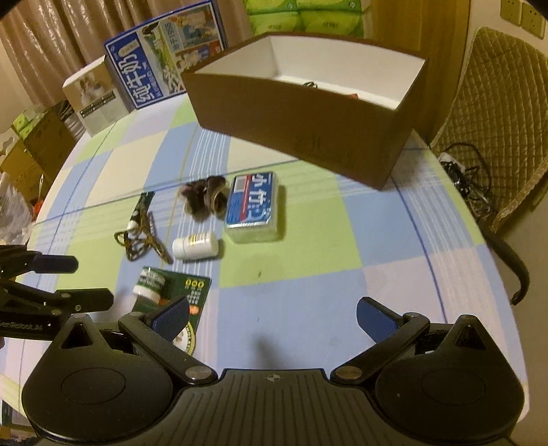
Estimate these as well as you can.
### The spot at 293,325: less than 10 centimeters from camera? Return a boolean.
false

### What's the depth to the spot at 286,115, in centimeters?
It's about 30 centimeters away.

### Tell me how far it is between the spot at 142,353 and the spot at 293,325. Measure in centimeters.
The distance is about 18 centimeters.

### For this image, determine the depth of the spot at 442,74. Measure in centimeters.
Maybe 62 centimeters.

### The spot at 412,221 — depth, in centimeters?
I'd say 27 centimeters.

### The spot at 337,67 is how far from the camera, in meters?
It's about 0.42 meters away.

